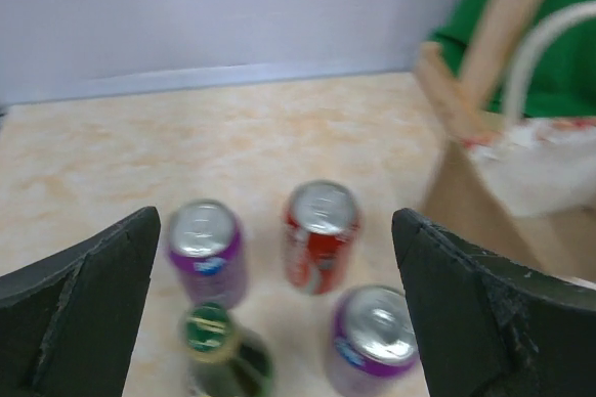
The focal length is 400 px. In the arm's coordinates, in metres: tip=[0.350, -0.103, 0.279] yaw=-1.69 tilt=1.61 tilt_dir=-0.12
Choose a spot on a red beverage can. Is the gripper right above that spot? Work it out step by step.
Red beverage can: pixel (322, 218)
Where the gripper would land: (281, 393)
Gap right in the image ≈ 0.034 m
Gap up in the image ≈ 0.099 m
Image right, in the arm's axes = (cos(yaw), sin(yaw)) = (cos(-1.69), sin(-1.69)) = (-0.119, -0.993)
Image up, in the arm's axes = (-sin(yaw), cos(yaw)) = (0.993, -0.119)
Move = gap right · image right + gap up · image up = 0.034 · (-0.119, -0.993) + 0.099 · (0.993, -0.119) = (0.094, -0.046) m
Target = tip + move = (0.350, -0.103) + (0.094, -0.046) = (0.444, -0.149) m
Distance to move = √(0.094² + (-0.046)²) = 0.105 m
Lined up (within 0.02 m)? 0.105 ≥ 0.02, so no
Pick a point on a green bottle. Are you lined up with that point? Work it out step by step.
Green bottle: pixel (244, 361)
Where the gripper would land: (281, 393)
Gap right in the image ≈ -0.021 m
Gap up in the image ≈ -0.014 m, after correcting for the viewing angle (in raw pixels, the point is above the landing spot)
Image right, in the arm's axes = (cos(yaw), sin(yaw)) = (cos(-1.69), sin(-1.69)) = (-0.119, -0.993)
Image up, in the arm's axes = (-sin(yaw), cos(yaw)) = (0.993, -0.119)
Move = gap right · image right + gap up · image up = -0.021 · (-0.119, -0.993) + (-0.014) · (0.993, -0.119) = (-0.011, 0.023) m
Target = tip + move = (0.350, -0.103) + (-0.011, 0.023) = (0.339, -0.080) m
Distance to move = √((-0.011)² + 0.023²) = 0.025 m
Lined up (within 0.02 m)? 0.025 ≥ 0.02, so no
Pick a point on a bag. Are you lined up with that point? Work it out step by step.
Bag: pixel (512, 189)
Where the gripper would land: (281, 393)
Gap right in the image ≈ 0.223 m
Gap up in the image ≈ 0.158 m
Image right, in the arm's axes = (cos(yaw), sin(yaw)) = (cos(-1.69), sin(-1.69)) = (-0.119, -0.993)
Image up, in the arm's axes = (-sin(yaw), cos(yaw)) = (0.993, -0.119)
Move = gap right · image right + gap up · image up = 0.223 · (-0.119, -0.993) + 0.158 · (0.993, -0.119) = (0.130, -0.240) m
Target = tip + move = (0.350, -0.103) + (0.130, -0.240) = (0.480, -0.343) m
Distance to move = √(0.130² + (-0.240)²) = 0.273 m
Lined up (within 0.02 m)? 0.273 ≥ 0.02, so no
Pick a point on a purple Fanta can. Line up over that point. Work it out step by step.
Purple Fanta can: pixel (205, 238)
Where the gripper would land: (281, 393)
Gap right in the image ≈ -0.058 m
Gap up in the image ≈ 0.082 m
Image right, in the arm's axes = (cos(yaw), sin(yaw)) = (cos(-1.69), sin(-1.69)) = (-0.119, -0.993)
Image up, in the arm's axes = (-sin(yaw), cos(yaw)) = (0.993, -0.119)
Move = gap right · image right + gap up · image up = -0.058 · (-0.119, -0.993) + 0.082 · (0.993, -0.119) = (0.088, 0.048) m
Target = tip + move = (0.350, -0.103) + (0.088, 0.048) = (0.438, -0.055) m
Distance to move = √(0.088² + 0.048²) = 0.100 m
Lined up to begin with (within 0.02 m)? 0.100 ≥ 0.02, so no
